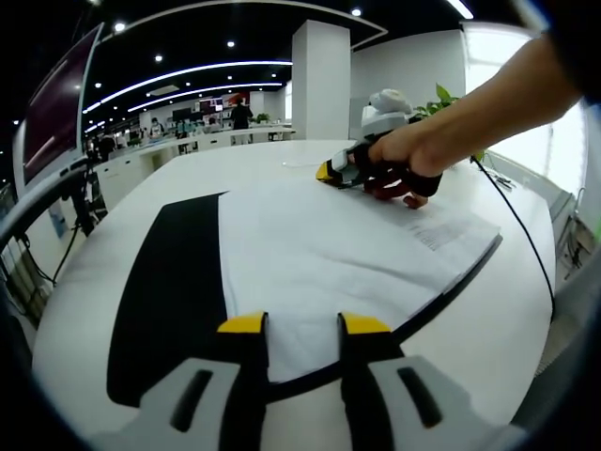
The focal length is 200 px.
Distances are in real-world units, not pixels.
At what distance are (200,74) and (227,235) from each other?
6.535 meters

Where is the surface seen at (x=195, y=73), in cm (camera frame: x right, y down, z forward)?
(-305.3, -433.3, 377.2)

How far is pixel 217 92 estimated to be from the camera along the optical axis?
5.231 m

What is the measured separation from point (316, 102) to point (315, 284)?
2.909 m

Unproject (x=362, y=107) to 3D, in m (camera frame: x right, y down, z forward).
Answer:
(1.063, -2.115, 2.987)

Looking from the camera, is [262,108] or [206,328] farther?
[262,108]

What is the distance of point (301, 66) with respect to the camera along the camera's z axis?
2220mm

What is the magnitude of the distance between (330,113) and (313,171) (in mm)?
2666

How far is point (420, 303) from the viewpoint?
0.387 feet

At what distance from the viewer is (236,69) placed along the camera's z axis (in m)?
4.379

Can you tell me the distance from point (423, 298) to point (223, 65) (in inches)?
216.17

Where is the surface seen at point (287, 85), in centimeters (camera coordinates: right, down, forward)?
(-50.9, -480.7, 553.2)

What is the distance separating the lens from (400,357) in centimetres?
6.2

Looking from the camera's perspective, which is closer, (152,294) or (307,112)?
(152,294)

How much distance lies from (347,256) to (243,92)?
7.485 meters

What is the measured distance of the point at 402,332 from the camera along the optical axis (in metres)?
0.107

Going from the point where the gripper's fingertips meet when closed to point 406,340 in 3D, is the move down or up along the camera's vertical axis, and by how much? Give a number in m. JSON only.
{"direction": "down", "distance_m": 0.018}

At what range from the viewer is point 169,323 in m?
0.108

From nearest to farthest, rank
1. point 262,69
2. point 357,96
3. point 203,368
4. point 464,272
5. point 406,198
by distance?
point 203,368 < point 464,272 < point 406,198 < point 357,96 < point 262,69

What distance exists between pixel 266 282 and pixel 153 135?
6158 mm

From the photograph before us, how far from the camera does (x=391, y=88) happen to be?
241.8 centimetres

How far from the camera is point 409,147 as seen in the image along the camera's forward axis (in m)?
0.182

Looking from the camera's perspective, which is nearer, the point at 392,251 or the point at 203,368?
the point at 203,368

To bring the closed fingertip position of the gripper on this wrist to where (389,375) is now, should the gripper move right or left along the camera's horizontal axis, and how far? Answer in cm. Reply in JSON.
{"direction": "right", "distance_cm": 2.8}

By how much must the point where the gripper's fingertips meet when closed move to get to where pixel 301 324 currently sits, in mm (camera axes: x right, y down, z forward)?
(-4, 5, 0)

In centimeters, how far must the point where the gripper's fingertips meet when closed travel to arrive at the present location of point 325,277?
4.2

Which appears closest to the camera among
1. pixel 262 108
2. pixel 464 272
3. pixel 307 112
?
pixel 464 272
